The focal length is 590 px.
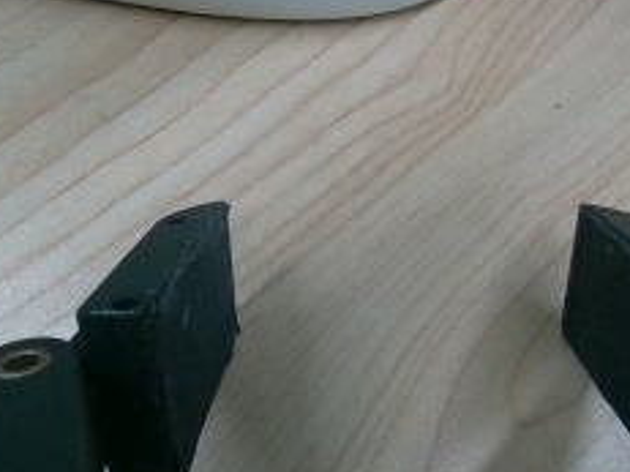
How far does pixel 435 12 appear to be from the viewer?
5.68 inches

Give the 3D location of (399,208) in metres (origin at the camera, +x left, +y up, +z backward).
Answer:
(-0.017, 0.005, -0.118)

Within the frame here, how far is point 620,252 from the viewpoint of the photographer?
3.00 inches

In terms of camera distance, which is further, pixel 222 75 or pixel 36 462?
pixel 222 75

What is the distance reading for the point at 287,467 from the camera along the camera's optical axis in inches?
3.77

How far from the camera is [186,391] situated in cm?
7.6

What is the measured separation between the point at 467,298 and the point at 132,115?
81 millimetres

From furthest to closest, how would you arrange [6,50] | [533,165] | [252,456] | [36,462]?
1. [6,50]
2. [533,165]
3. [252,456]
4. [36,462]

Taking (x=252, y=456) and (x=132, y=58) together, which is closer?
(x=252, y=456)

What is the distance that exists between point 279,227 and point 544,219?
0.172 feet

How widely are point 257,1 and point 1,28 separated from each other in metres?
0.061

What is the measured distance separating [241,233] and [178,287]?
44mm

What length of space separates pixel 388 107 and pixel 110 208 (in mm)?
62

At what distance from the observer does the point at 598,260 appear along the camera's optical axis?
0.269 ft

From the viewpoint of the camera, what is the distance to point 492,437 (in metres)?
0.096

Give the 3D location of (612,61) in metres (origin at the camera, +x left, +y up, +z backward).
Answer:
(-0.069, 0.041, -0.134)

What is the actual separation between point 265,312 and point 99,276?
0.033 m

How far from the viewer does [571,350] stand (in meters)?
0.103

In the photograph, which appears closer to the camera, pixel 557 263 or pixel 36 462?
pixel 36 462

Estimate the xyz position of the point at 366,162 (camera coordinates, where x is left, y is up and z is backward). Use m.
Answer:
(-0.011, 0.015, -0.124)

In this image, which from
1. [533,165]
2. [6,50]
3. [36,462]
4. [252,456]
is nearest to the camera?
[36,462]

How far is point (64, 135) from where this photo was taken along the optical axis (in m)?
0.132

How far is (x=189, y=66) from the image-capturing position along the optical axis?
0.139 m
